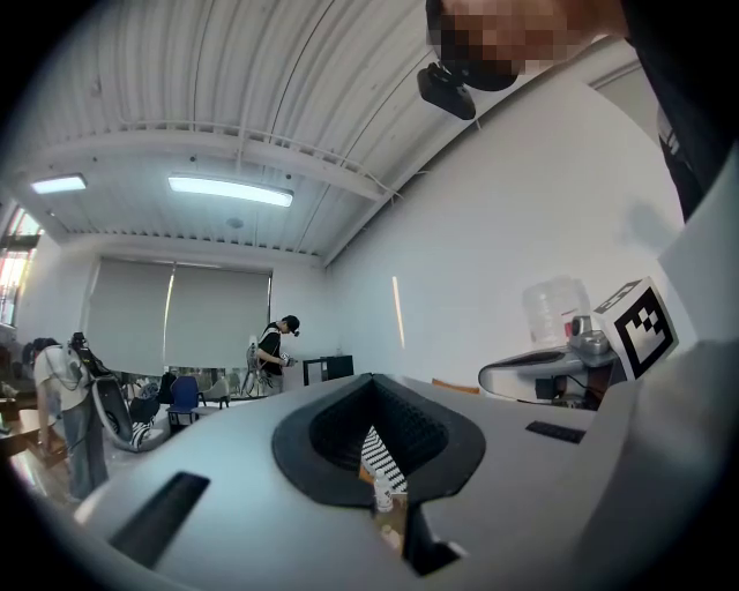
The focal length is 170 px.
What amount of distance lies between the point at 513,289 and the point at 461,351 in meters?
0.599

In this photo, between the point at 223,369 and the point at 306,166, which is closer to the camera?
the point at 306,166

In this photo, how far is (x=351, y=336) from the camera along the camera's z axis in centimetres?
262.7

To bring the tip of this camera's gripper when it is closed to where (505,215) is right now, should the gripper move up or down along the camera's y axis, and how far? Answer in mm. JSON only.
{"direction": "up", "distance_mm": 600}

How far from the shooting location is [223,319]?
2.453m

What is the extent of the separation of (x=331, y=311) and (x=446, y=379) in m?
2.504

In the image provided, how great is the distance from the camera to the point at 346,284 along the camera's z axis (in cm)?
289.3

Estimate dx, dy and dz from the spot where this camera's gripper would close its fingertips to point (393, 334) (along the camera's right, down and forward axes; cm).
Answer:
(25.3, 41.6, 177.2)

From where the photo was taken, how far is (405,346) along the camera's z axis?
171.1 centimetres

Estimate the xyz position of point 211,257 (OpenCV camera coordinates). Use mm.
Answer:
(-2715, -584, 2367)

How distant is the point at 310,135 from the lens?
1245 millimetres

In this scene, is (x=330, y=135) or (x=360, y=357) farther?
(x=360, y=357)

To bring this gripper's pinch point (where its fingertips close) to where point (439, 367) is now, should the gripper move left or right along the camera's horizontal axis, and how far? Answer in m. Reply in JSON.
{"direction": "right", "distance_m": 0.588}

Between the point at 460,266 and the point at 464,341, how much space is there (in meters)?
0.593

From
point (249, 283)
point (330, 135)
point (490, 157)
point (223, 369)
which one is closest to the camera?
point (490, 157)

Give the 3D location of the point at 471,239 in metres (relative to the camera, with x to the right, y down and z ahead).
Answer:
(0.802, -0.412, 1.224)

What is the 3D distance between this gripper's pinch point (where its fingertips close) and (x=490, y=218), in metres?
1.458

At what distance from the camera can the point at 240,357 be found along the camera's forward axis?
245.0 cm

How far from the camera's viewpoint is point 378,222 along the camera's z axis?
2.290 metres

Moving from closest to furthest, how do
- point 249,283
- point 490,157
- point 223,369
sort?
point 490,157 < point 223,369 < point 249,283

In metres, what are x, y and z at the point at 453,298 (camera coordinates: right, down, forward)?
(0.681, 0.054, 1.335)

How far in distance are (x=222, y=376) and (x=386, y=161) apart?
3890 millimetres

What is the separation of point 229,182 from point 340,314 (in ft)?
8.014

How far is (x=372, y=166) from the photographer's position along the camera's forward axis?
1702mm

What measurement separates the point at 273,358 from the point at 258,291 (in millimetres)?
1496

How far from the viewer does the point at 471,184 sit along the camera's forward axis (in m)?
1.207
